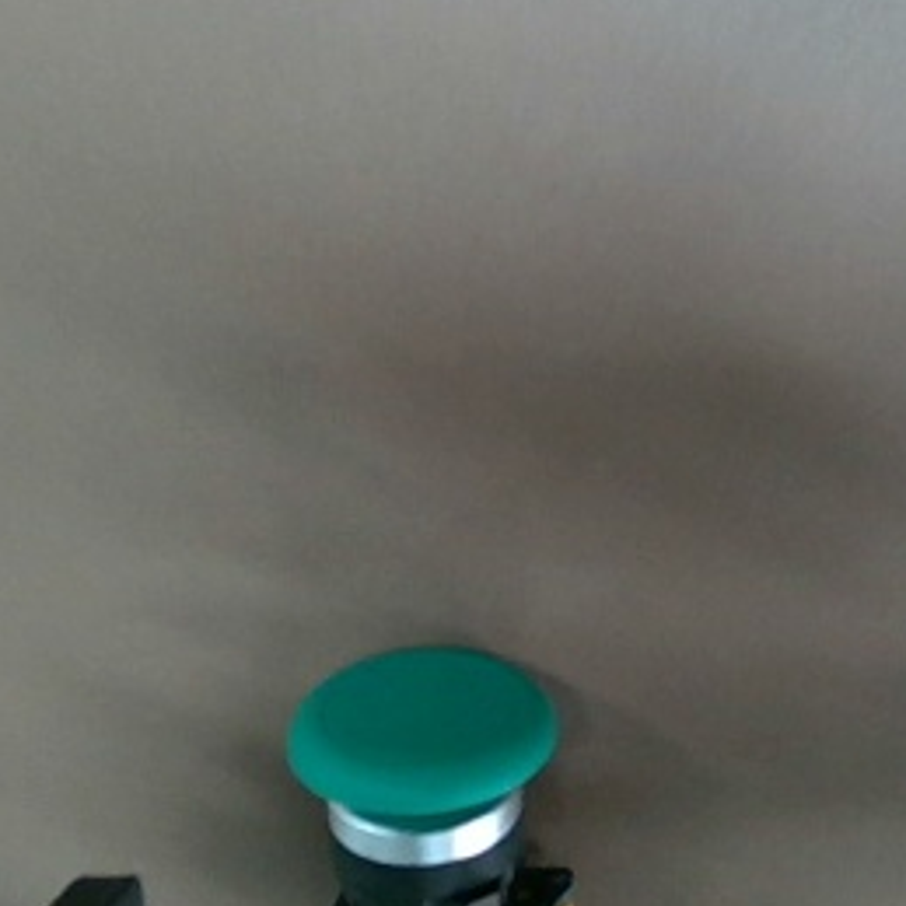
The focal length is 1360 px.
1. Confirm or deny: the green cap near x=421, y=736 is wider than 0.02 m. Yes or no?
yes
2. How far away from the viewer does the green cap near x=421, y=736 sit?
approximately 19.4 cm
